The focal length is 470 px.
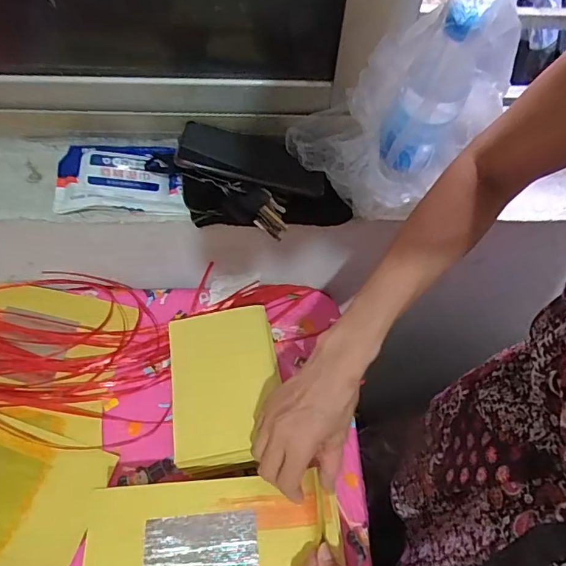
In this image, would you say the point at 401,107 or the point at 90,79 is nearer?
the point at 401,107

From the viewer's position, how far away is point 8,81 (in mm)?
532

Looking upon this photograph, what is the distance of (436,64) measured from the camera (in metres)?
0.40

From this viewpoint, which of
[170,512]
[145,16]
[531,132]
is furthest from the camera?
[145,16]

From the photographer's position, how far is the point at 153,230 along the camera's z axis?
0.57m

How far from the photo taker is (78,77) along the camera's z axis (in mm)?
527

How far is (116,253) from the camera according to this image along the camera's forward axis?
61.3 centimetres

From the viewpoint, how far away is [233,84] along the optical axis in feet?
1.76

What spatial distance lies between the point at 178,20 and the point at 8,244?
602 millimetres

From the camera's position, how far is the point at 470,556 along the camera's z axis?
0.41m

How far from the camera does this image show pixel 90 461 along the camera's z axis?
532mm

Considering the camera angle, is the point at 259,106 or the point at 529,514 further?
the point at 259,106

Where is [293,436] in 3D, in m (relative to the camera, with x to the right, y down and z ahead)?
(0.009, 0.133, 0.408)

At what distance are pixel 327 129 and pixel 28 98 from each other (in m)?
0.35

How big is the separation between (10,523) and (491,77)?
0.65 metres

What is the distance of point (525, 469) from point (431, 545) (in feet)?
0.56

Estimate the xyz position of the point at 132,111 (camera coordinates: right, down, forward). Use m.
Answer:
(-0.177, -0.201, 0.556)

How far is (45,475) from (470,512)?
44.5 centimetres

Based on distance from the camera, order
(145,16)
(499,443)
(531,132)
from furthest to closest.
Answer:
1. (145,16)
2. (499,443)
3. (531,132)

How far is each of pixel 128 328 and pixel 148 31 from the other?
2.215ft

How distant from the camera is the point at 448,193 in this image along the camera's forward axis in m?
0.41

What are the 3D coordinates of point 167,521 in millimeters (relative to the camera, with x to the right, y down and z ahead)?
(-108, 224, 442)

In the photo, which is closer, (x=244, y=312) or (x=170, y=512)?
(x=170, y=512)
